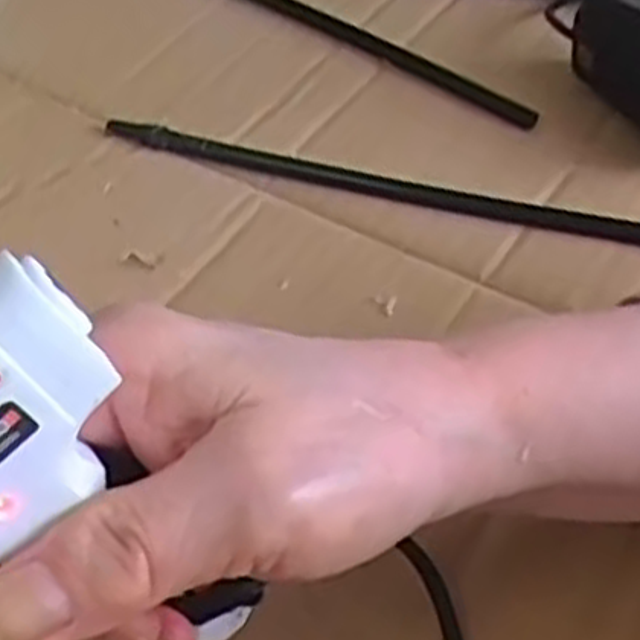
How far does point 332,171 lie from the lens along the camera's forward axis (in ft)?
1.329

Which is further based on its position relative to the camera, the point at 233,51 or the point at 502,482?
the point at 233,51

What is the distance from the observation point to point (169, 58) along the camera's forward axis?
0.464 metres

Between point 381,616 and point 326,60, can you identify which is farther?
point 326,60

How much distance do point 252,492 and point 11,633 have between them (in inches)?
1.91

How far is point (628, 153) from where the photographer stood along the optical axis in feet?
1.354

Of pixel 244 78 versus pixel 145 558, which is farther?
pixel 244 78

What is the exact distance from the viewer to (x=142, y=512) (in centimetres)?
19.2

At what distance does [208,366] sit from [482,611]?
117mm

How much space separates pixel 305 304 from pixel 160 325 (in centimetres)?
15.9

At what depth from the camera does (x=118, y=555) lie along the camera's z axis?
19.0 centimetres

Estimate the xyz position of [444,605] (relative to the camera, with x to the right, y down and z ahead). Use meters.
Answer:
(0.032, 0.074, 0.281)

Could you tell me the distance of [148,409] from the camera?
0.208 meters

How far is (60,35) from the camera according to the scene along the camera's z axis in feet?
1.568

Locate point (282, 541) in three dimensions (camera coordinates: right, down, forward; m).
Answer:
(-0.007, 0.040, 0.195)

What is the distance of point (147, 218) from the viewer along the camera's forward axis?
395mm

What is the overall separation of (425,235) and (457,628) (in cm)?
15.4

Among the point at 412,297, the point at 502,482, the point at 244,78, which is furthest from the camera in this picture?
the point at 244,78

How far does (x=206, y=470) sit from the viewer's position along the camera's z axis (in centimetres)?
19.6

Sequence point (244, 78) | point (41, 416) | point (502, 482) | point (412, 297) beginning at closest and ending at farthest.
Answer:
point (41, 416)
point (502, 482)
point (412, 297)
point (244, 78)

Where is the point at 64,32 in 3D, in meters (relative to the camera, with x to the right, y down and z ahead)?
(-0.112, -0.125, 0.480)

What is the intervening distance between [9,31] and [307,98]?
0.467ft

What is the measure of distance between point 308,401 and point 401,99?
0.262m
